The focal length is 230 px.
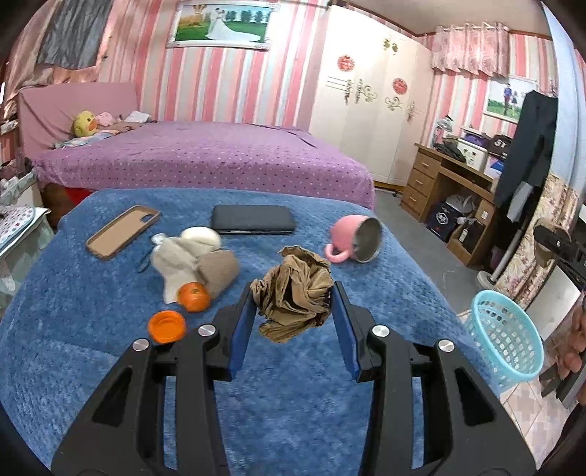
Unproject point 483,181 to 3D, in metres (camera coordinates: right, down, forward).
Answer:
(1.597, -0.430, 1.349)

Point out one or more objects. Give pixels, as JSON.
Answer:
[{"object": "blue fleece blanket", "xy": [92, 322]}]

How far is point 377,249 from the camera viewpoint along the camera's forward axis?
0.39m

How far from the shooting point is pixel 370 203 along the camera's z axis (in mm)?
1172

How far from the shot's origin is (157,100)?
213.2 cm

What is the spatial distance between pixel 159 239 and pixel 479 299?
1.877ft

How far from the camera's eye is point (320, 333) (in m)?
0.24

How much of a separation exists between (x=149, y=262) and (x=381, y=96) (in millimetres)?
2765

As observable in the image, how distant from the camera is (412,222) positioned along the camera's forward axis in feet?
6.54

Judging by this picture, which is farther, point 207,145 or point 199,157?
point 207,145

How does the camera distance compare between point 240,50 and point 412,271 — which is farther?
point 240,50

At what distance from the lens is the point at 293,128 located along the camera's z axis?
2.54 meters

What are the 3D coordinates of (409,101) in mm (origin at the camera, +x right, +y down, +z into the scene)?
(1465, -1645, 2211)

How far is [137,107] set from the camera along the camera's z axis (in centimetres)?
207.4

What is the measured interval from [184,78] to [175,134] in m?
1.53

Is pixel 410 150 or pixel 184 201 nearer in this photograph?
pixel 184 201

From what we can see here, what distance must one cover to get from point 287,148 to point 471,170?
1535 millimetres

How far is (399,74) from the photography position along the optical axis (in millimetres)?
2008
